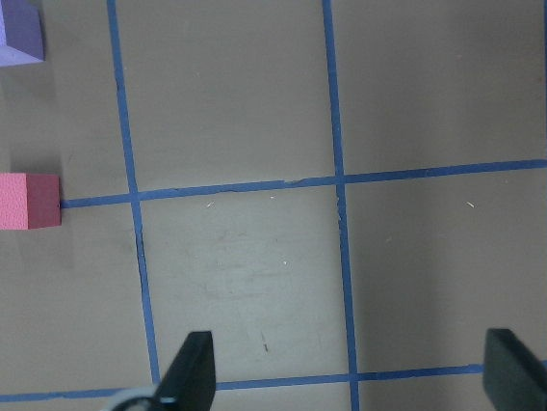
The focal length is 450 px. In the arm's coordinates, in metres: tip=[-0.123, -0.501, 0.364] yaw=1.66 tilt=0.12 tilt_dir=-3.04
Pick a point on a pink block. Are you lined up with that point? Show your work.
Pink block: pixel (29, 195)
Spot straight below the gripper: (334, 235)
Gap right in the image ≈ -0.320 m
Gap up in the image ≈ 0.051 m
Image right, in the arm's axes = (cos(yaw), sin(yaw)) = (cos(1.66), sin(1.66)) = (-0.089, 0.996)
Image up, in the arm's axes = (-sin(yaw), cos(yaw)) = (-0.996, -0.089)
Move = gap right × image right + gap up × image up = -0.320 × (-0.089, 0.996) + 0.051 × (-0.996, -0.089) = (-0.022, -0.323) m
Target = tip + move = (-0.123, -0.501) + (-0.022, -0.323) = (-0.145, -0.824) m
Length of the move = √((-0.022)² + (-0.323)²) = 0.324 m
Lined up (within 0.02 m)? 0.324 ≥ 0.02, so no
